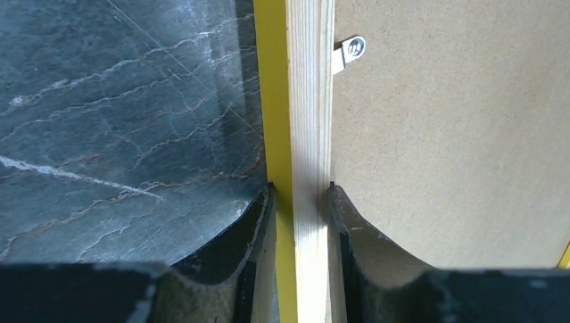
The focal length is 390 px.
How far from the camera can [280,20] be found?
0.111m

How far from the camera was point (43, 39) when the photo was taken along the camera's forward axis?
0.093m

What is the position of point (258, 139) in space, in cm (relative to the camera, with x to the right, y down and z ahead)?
(-0.9, -0.8, 13.8)

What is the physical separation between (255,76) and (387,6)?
50 millimetres

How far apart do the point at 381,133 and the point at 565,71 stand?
13.3 cm

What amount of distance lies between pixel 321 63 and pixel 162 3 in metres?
0.050

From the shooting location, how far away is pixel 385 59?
0.451 feet

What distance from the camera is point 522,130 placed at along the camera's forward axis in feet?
0.693

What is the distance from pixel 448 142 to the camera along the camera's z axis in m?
0.182

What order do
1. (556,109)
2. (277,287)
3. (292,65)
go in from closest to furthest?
(292,65) → (277,287) → (556,109)

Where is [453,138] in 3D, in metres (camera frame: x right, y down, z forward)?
(0.082, -0.011, 0.182)

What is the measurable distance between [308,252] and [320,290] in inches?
1.22

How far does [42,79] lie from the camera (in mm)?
97

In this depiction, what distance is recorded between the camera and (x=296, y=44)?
11.5 centimetres

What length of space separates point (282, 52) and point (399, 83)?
0.054 metres

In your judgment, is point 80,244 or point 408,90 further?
point 408,90

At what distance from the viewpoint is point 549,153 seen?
24.5cm

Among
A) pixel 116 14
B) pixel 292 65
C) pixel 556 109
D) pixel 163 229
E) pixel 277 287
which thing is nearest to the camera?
pixel 116 14

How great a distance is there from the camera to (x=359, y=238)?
0.092 meters

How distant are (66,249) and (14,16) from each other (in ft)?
0.229

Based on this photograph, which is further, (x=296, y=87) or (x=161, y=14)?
(x=296, y=87)

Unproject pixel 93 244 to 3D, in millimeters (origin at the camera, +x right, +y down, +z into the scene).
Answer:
(-61, 27, 128)

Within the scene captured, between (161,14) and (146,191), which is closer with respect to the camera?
(161,14)
